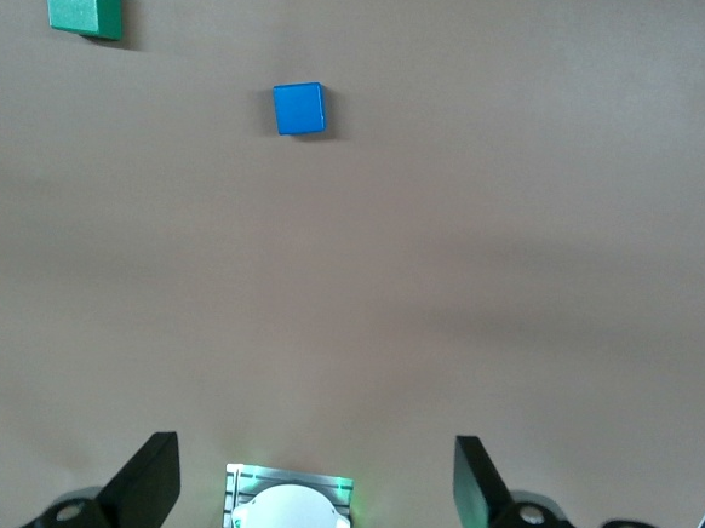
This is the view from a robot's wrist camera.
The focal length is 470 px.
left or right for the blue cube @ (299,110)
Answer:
left
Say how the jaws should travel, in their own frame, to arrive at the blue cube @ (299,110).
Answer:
left: 1.6 inches, then up: 7.6 inches, then forward: 13.7 inches
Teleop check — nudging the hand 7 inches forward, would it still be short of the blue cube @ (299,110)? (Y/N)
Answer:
Y
